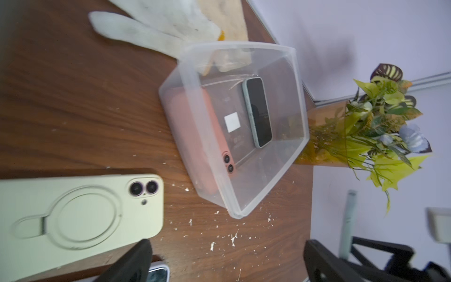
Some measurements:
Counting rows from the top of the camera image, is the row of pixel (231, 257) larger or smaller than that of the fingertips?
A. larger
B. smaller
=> A
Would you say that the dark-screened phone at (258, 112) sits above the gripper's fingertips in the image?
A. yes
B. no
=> A
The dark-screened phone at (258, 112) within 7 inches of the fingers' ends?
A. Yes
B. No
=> B
